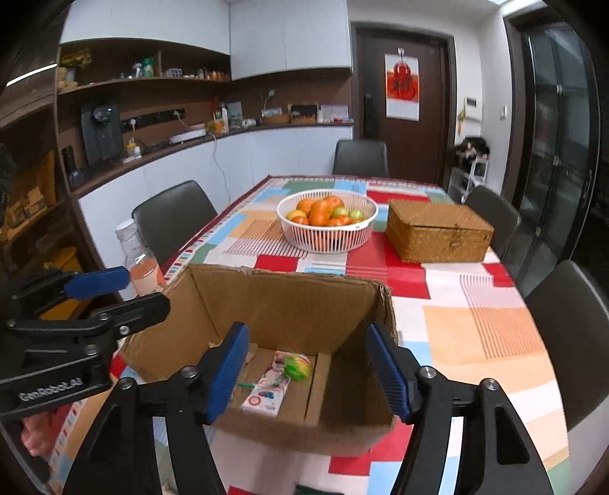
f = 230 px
Please report the distance between the lens and the spot at column 366, row 435.
11.1cm
Camera distance of the spot at column 426, row 144?
189.3cm
Please tell me the depth of the spot at column 240, row 180 as seen from the camera.
176.9cm
Between the spot at column 353, row 404 and the spot at column 212, row 319, how far is it?
22.0cm
i need the depth for the spot at column 353, row 404
24.4cm
Quick one: the spot at column 435, row 160 nearer the lens than the spot at column 212, row 319? Answer yes or no.
No
What's the distance from my viewpoint to the spot at column 299, row 240?
52.8cm
How far would I have to move to get from the spot at column 240, row 180 to the spot at column 366, row 435 in a straight line?
191.9cm
